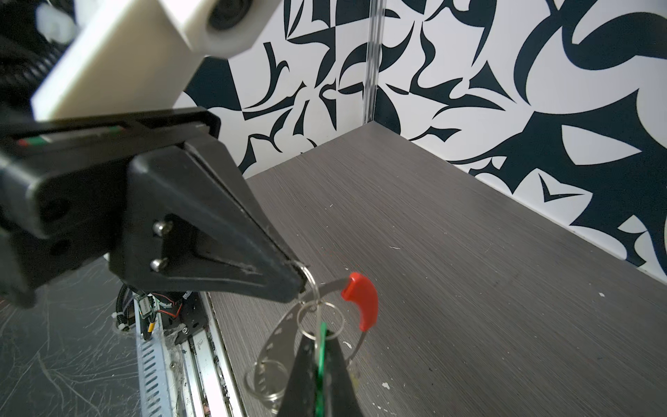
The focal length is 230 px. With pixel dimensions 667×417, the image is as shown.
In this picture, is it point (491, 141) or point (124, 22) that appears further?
point (491, 141)

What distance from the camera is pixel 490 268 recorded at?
463mm

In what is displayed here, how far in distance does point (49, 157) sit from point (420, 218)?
59.0cm

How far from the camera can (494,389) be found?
1.117 feet

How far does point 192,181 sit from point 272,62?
2.193 ft

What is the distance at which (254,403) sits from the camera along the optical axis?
1.142 ft

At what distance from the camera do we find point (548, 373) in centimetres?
34.9

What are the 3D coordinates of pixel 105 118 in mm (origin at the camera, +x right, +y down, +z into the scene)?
(-84, -34, 92)

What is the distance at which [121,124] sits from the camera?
0.095m

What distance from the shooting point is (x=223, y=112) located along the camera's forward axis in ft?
2.112

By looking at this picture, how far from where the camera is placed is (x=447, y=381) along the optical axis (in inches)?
13.77

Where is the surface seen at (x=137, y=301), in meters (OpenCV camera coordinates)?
(-0.347, 0.162, 0.448)

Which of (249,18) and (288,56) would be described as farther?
(288,56)

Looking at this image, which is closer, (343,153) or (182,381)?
(182,381)

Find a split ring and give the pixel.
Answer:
(320,317)

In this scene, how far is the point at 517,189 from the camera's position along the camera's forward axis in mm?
593

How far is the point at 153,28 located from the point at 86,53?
0.066 ft

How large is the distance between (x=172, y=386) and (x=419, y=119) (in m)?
0.864
